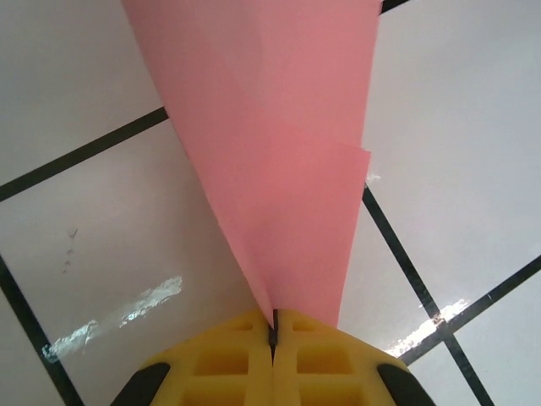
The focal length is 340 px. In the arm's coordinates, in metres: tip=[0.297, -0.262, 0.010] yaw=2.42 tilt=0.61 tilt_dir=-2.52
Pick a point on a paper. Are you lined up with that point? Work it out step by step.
Paper: at (262, 79)
Spot straight below the gripper: (272, 324)
Gap right in the picture ~ -0.004 m
Gap up in the picture ~ 0.071 m
Picture right, in the arm's axes = (cos(yaw), sin(yaw)) = (cos(2.42), sin(2.42)) = (-0.751, 0.661)
Picture up, in the arm's axes = (-sin(yaw), cos(yaw)) = (-0.661, -0.751)
Move = gap right * picture right + gap up * picture up = -0.004 * (-0.751, 0.661) + 0.071 * (-0.661, -0.751) = (-0.044, -0.056) m
Target = tip + move = (0.297, -0.262) + (-0.044, -0.056) = (0.253, -0.318) m
Length of the move = sqrt((-0.044)**2 + (-0.056)**2) = 0.071 m
Lined up (within 0.02 m)? 0.071 >= 0.02, so no
